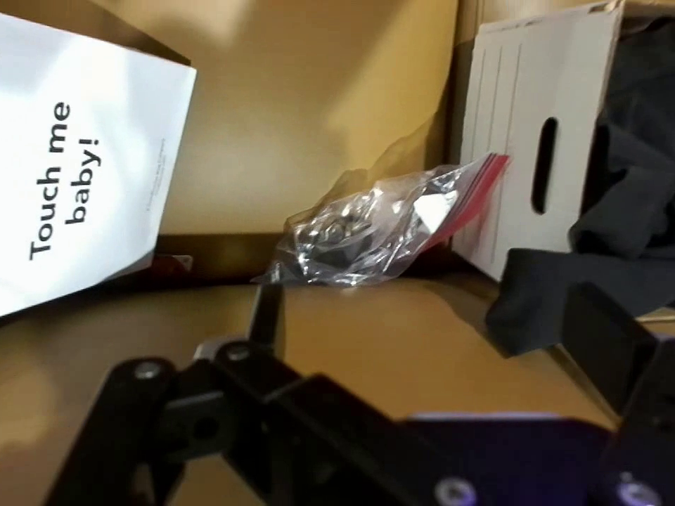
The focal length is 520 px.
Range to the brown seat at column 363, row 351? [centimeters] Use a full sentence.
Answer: From where the picture was taken, the brown seat at column 363, row 351 is about 50 cm away.
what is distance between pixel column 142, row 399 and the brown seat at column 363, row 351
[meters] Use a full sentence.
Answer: Going straight from pixel column 142, row 399 to the brown seat at column 363, row 351 covers 0.42 m.
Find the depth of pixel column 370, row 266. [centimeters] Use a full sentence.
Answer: Pixel column 370, row 266 is at a depth of 61 cm.
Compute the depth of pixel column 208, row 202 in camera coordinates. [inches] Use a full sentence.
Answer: The camera sees pixel column 208, row 202 at a depth of 24 in.
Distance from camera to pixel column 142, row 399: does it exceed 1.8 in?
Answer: Yes.
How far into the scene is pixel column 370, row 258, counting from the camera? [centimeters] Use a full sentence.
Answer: The z-distance from the camera to pixel column 370, row 258 is 61 cm.
